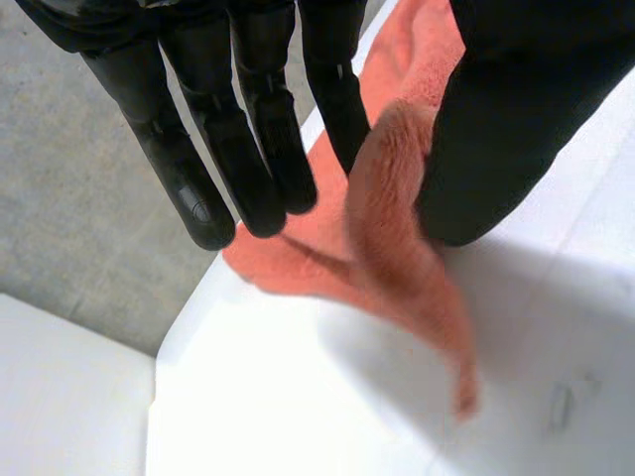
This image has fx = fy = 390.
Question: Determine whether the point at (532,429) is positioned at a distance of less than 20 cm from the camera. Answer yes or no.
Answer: yes

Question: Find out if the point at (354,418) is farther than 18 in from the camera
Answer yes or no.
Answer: no

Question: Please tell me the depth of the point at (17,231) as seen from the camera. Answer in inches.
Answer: It's about 21.3 in away.

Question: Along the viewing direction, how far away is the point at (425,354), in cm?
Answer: About 18.3 cm.

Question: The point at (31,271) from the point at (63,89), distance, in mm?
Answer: ~262 mm

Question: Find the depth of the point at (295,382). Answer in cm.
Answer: I'd estimate 25.7 cm.

